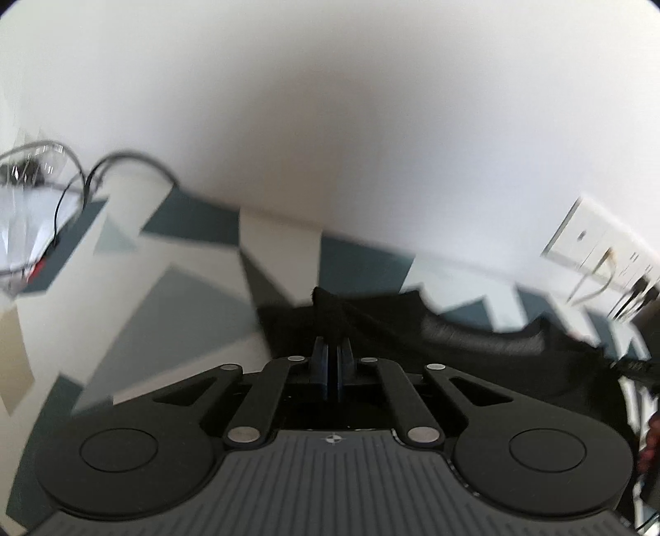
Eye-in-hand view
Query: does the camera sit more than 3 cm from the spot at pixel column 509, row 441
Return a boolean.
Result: true
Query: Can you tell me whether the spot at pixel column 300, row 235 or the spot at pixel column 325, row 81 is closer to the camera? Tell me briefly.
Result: The spot at pixel column 325, row 81, by the look of it.
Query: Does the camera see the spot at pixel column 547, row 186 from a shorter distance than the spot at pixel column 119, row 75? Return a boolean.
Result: false
